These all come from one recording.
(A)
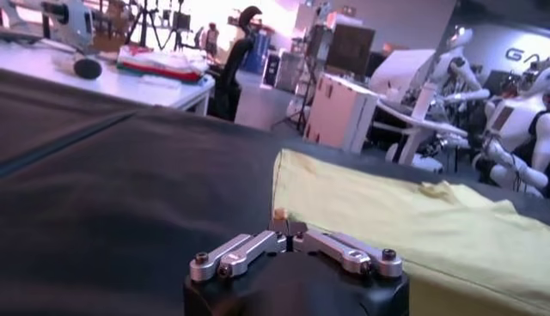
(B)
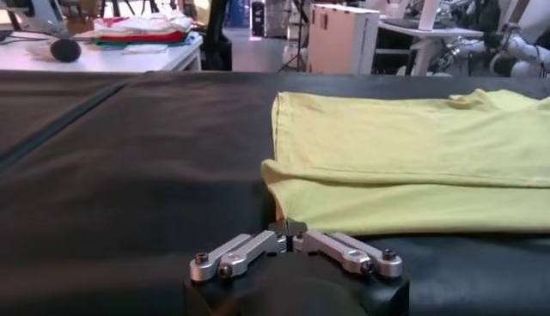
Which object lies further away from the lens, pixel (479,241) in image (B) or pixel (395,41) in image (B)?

I'd go with pixel (395,41) in image (B).

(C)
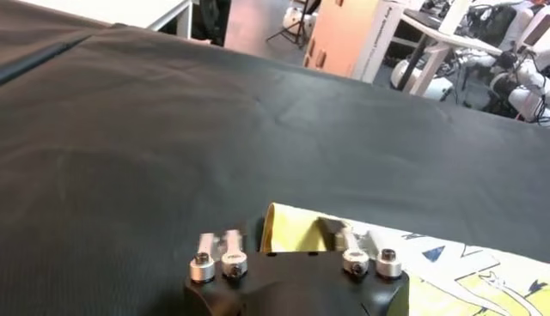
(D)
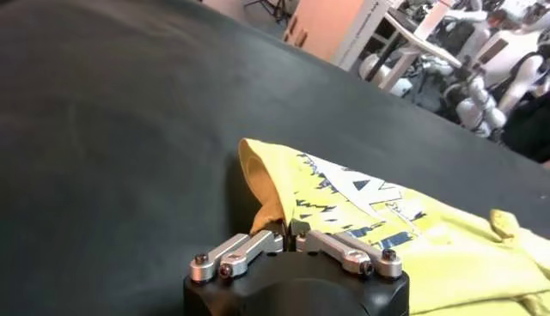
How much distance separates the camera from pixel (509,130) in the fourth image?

I'd estimate 284 centimeters.

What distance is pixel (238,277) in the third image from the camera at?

Looks like 15 centimeters.

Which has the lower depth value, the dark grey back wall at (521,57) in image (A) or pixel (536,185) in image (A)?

Pretty sure it's pixel (536,185) in image (A).

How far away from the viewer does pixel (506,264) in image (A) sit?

Roughly 40 centimeters from the viewpoint.

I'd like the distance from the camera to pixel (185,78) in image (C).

39 centimeters.

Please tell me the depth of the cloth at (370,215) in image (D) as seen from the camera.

29 centimeters, roughly.

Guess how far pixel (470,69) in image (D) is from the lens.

156 centimeters or so.

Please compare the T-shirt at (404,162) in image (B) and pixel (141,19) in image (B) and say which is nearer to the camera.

The T-shirt at (404,162) in image (B) is closer.

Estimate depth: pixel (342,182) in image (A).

Around 53 centimeters.

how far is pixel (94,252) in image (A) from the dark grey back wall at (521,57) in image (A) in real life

They're about 871 centimeters apart.

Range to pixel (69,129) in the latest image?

About 21 centimeters.

